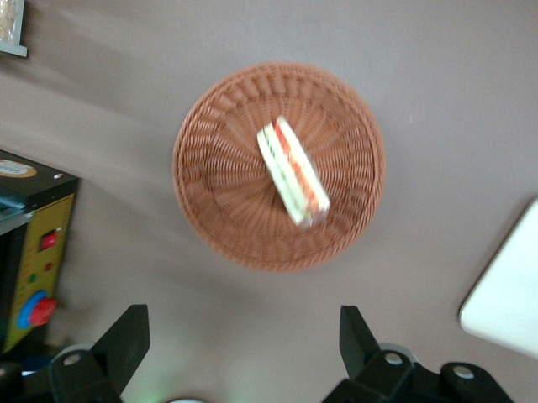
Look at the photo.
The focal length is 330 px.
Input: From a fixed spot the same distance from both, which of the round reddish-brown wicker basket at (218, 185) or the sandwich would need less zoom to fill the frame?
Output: the round reddish-brown wicker basket
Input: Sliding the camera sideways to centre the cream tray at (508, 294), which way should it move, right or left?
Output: right
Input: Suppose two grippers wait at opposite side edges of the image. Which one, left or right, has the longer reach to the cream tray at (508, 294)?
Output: left
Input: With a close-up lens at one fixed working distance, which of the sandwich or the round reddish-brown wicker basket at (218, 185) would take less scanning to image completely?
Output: the sandwich
